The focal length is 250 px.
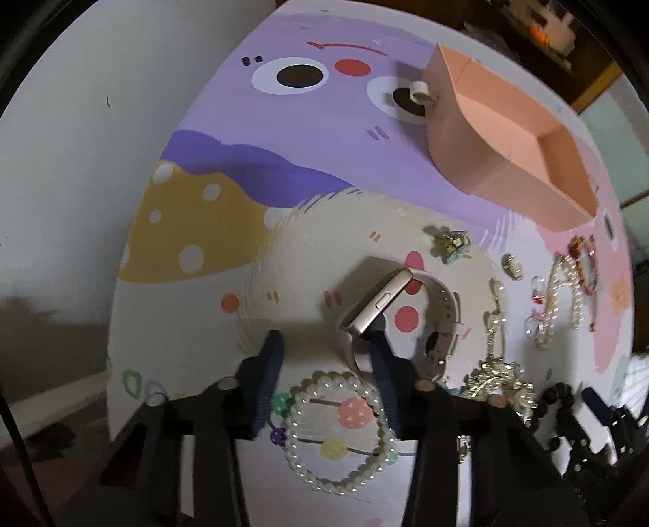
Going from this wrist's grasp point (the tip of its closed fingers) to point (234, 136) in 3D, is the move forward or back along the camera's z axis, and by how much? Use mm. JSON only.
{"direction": "forward", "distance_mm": 20}

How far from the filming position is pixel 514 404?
116 mm

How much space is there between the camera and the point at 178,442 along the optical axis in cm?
5.6

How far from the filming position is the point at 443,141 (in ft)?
0.440

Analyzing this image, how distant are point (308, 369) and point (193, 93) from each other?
0.268 metres

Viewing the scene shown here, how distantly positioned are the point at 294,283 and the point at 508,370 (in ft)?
0.516

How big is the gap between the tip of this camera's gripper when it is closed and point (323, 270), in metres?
0.038

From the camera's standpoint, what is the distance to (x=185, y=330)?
127 millimetres

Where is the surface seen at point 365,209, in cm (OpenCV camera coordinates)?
(2.5, -3.9, 14.4)

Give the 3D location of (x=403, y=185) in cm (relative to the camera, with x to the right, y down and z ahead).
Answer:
(5.2, -5.8, 14.9)

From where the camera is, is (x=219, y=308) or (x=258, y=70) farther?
(x=258, y=70)

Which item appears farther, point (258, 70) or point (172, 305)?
point (258, 70)

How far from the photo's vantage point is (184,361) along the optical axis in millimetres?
124

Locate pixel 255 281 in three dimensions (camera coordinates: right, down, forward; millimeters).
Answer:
(-37, 4, 134)

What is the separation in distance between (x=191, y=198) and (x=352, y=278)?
11.4cm

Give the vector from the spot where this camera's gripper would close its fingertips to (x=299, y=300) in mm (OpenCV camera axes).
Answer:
(-12, -21, 3)

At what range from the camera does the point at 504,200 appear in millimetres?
144

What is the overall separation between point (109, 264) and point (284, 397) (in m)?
0.161

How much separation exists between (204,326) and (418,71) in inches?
11.51

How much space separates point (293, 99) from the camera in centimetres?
15.9

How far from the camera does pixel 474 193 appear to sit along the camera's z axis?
0.491 ft

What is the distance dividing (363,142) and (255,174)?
3.02 inches

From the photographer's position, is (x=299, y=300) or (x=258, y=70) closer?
(x=299, y=300)

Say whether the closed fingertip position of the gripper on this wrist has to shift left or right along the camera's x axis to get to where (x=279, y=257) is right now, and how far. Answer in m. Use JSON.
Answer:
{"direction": "left", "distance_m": 0.024}

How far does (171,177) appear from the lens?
0.469 ft
